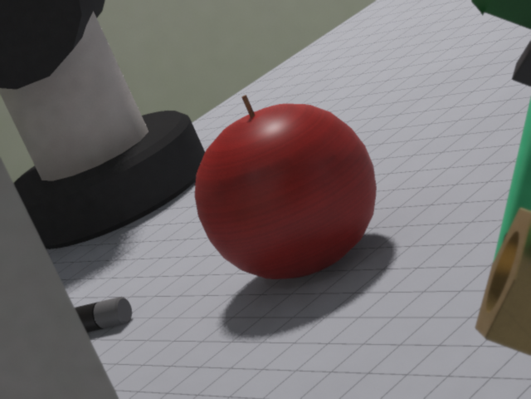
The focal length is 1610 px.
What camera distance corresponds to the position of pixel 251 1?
11.737 ft

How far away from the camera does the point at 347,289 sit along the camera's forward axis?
70.3 cm

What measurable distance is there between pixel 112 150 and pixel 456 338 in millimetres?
397

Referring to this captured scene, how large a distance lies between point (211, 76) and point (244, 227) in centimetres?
297.2

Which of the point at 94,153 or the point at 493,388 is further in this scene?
the point at 94,153

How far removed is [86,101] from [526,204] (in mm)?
640

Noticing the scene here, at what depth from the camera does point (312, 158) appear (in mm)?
701

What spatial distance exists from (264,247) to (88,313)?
0.12 m

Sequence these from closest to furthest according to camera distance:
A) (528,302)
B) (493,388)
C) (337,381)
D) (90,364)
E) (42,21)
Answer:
(528,302) → (90,364) → (493,388) → (337,381) → (42,21)

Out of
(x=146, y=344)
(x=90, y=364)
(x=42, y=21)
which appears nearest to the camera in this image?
(x=90, y=364)

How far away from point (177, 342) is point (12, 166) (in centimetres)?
316.1

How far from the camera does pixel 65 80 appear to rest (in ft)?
3.10

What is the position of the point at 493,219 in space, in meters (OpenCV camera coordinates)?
(0.100, 0.009, 0.708)

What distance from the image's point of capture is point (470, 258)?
2.220 feet

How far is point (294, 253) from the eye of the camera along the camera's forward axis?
0.71 metres

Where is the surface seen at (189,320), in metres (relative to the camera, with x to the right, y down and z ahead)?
(-0.035, 0.056, 0.750)

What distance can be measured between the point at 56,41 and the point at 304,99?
199 millimetres

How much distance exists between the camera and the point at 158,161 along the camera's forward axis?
37.32 inches

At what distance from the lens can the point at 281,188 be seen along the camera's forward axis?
0.70 meters

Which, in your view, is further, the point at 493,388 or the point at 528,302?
the point at 493,388

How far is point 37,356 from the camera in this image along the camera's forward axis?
1.006 ft

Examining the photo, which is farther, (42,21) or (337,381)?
(42,21)

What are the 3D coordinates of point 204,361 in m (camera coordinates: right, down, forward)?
(-0.026, 0.070, 0.694)
